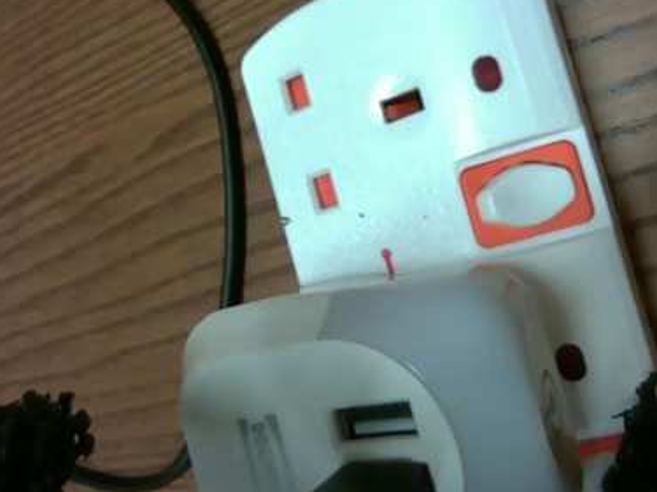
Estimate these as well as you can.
Prompt: Compute the depth of the white adapter at pixel (374, 415) in camera coordinates. In centimeters, please. Roughly is fine.
Response: The white adapter at pixel (374, 415) lies at roughly 9 centimeters from the camera.

Prompt: Range to the socket at pixel (407, 135), in centimeters? Roughly is fine.
Response: In camera coordinates, the socket at pixel (407, 135) has a depth of 11 centimeters.

Prompt: How far is the orange-red rocker switch at pixel (522, 195) from me, looking through this camera, in centimeters? Roughly is fine.
Response: The distance between the camera and the orange-red rocker switch at pixel (522, 195) comes out to 10 centimeters.

Prompt: Please identify which of the surface at (137, 77) and the surface at (42, 468) is nearest the camera.
Response: Of the two, the surface at (137, 77) and the surface at (42, 468), the one nearest the camera is the surface at (42, 468).

Prompt: The surface at (176, 454) nearer to the lens than the surface at (496, 212)? (Y/N)
Response: N.

Prompt: Tell me the distance between the camera and the surface at (337, 98). In centimeters, please. Roughly is fine.
Response: Looking through the camera, the surface at (337, 98) is about 12 centimeters away.

Prompt: Depth-wise, which is further back, the surface at (149, 55) or the surface at (289, 405)?
Response: Comparing the surface at (289, 405) and the surface at (149, 55), the more distant object is the surface at (149, 55).

Prompt: I'm wondering how far the socket at pixel (407, 135) is from the white adapter at pixel (374, 415). In centimeters, please. Roughly is fine.
Response: Taking depth into account, the white adapter at pixel (374, 415) and the socket at pixel (407, 135) are 5 centimeters apart.

